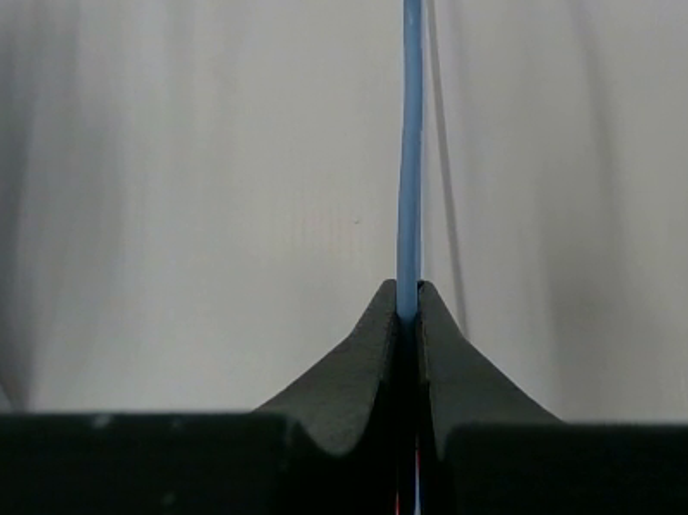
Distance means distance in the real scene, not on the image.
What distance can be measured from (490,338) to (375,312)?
0.417 ft

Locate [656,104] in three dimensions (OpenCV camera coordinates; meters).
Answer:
(0.109, -0.054, 0.224)

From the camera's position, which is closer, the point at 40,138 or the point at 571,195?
the point at 571,195

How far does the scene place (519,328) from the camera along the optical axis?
0.237 meters

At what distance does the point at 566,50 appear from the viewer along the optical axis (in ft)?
0.801

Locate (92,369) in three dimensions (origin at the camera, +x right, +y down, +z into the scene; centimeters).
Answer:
(-12.1, 5.4, 34.5)

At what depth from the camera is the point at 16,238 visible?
0.395m

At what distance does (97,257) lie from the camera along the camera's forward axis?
358mm

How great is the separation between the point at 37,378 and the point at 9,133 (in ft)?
0.499

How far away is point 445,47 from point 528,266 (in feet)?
0.325

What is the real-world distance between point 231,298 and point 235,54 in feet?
0.397

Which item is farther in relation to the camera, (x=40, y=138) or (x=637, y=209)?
(x=40, y=138)

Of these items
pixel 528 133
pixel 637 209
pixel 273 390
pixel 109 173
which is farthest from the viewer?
pixel 109 173

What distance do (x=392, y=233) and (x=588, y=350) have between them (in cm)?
8.9

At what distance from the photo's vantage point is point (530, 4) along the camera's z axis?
0.255 m

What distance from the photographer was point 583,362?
22.3 cm

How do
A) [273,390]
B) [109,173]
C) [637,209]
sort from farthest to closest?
[109,173]
[273,390]
[637,209]

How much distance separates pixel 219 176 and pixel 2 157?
0.171 m

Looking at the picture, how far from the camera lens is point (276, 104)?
12.37 inches

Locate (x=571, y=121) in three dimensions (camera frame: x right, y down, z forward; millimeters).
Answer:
(84, -50, 239)

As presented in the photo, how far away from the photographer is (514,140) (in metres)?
0.249

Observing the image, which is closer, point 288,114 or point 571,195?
point 571,195

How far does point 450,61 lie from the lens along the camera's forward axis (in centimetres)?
26.9
